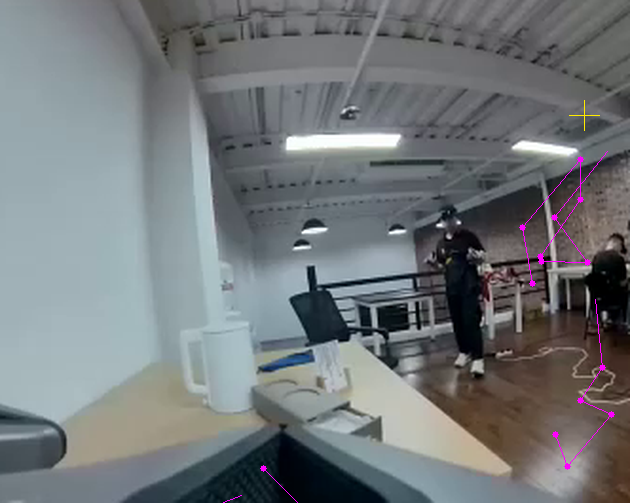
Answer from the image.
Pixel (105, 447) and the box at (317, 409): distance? about 0.5 metres
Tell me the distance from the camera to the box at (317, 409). about 0.5 metres
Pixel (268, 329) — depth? about 4.7 metres
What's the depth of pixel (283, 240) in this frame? about 5.0 metres
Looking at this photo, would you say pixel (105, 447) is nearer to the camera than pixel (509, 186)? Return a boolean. true
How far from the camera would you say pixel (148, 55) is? about 1.5 metres
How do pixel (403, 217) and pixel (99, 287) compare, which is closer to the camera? pixel (99, 287)
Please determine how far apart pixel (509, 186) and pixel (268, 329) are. about 5.2 metres
